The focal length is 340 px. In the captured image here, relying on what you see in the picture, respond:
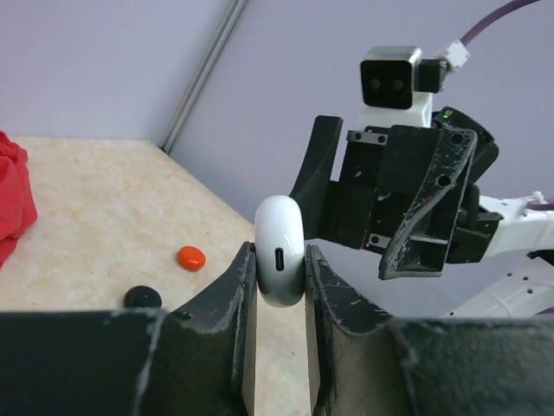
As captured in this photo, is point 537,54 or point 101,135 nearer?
point 537,54

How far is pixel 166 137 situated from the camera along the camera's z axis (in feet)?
3.160

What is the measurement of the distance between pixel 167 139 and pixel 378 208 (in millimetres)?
829

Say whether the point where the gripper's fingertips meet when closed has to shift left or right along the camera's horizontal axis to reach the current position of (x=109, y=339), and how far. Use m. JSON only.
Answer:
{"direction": "left", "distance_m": 0.019}

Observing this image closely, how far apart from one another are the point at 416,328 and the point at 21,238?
20.90 inches

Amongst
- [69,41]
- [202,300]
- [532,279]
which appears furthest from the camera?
[69,41]

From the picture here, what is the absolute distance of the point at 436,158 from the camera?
22.3 cm

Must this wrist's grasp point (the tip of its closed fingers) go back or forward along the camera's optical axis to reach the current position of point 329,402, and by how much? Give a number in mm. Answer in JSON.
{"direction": "back", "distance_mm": 68}

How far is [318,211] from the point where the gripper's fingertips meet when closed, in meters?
0.120

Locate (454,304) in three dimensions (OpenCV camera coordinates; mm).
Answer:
(409, 228, 795)

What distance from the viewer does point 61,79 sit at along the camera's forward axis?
0.609m

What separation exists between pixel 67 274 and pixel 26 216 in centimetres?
9.3

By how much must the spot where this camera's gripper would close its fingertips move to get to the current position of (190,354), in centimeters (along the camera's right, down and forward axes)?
(-1.4, 0.1, -10.2)

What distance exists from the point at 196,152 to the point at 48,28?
0.460 metres

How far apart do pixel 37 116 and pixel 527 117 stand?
3.042 ft

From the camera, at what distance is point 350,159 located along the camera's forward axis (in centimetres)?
28.4

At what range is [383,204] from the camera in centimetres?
26.7

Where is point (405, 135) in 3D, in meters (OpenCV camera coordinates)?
(0.092, -0.054, 0.249)

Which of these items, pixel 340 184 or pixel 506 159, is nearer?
pixel 340 184

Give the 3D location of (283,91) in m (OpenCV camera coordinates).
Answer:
(0.005, -0.292, 0.842)

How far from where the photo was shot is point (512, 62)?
2.104 feet

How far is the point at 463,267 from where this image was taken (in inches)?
30.49

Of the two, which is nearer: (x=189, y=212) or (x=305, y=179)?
(x=305, y=179)

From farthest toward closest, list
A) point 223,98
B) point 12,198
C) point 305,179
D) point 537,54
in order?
1. point 223,98
2. point 537,54
3. point 12,198
4. point 305,179

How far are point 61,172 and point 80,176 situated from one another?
0.031 metres

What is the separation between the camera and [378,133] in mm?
268

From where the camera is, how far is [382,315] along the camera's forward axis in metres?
0.074
